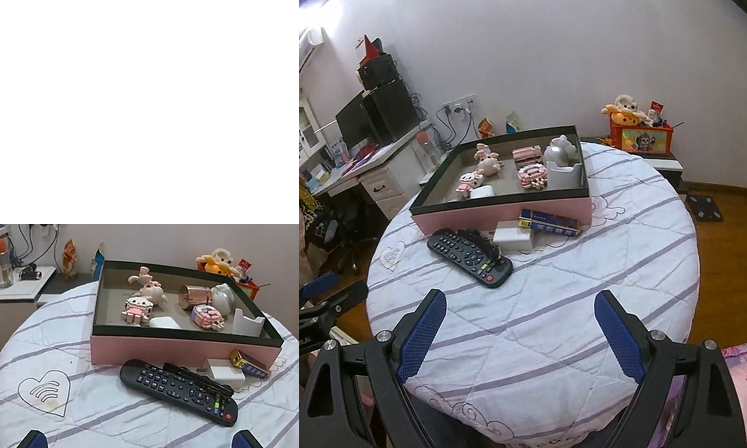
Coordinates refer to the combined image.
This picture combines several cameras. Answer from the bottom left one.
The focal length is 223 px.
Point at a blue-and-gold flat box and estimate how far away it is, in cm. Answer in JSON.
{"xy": [250, 361], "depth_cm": 28.5}
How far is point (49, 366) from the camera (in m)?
0.27
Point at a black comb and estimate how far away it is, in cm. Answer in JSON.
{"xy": [197, 378], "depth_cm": 27.1}
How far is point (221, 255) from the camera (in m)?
0.98
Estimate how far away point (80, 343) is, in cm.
30.8
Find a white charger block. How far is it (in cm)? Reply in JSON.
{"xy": [226, 375], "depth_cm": 27.8}
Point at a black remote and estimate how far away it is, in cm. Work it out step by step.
Pixel: (178, 391)
Edge pixels: (121, 367), (237, 415)
Size in pixels = sqrt((237 - 121)**2 + (415 - 367)**2) = 126 px
Actual size ~ 15.3 cm
Depth = focal length * actual size / size in pixels = 223 * 15.3 / 126 = 27.1 cm
